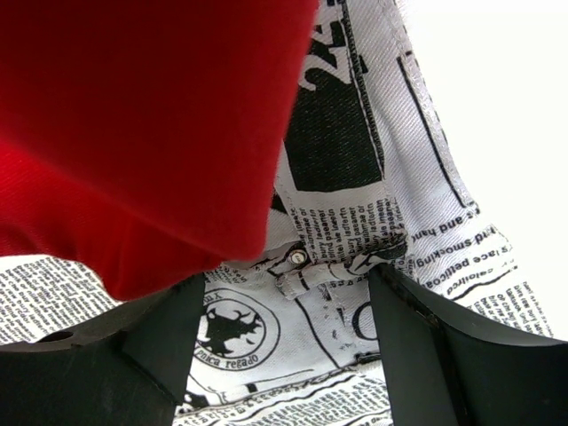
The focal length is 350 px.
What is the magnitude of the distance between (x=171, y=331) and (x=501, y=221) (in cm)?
11.8

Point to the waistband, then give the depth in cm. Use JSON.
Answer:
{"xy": [342, 264], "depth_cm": 13.5}

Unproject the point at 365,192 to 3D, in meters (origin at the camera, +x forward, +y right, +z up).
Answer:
(0.118, 0.026, 0.008)

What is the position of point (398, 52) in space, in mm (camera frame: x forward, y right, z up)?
(97, 31, 46)

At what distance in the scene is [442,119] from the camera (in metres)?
0.107

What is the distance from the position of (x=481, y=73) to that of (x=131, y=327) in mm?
116

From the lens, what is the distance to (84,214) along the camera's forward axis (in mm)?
126

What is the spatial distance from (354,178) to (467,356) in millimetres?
64

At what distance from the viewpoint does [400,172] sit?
116 mm

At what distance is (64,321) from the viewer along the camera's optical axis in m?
0.168

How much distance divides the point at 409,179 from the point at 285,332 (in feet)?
0.284

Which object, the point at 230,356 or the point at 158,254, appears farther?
the point at 230,356

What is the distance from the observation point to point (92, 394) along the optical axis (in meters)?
0.064

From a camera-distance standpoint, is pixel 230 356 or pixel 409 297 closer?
pixel 409 297

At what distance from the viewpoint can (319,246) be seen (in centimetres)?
13.3

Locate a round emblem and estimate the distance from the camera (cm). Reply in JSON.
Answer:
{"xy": [232, 333], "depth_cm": 16.0}

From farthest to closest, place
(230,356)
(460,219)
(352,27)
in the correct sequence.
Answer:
(230,356) > (460,219) > (352,27)

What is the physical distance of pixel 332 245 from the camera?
0.433ft

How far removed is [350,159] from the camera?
0.372 feet
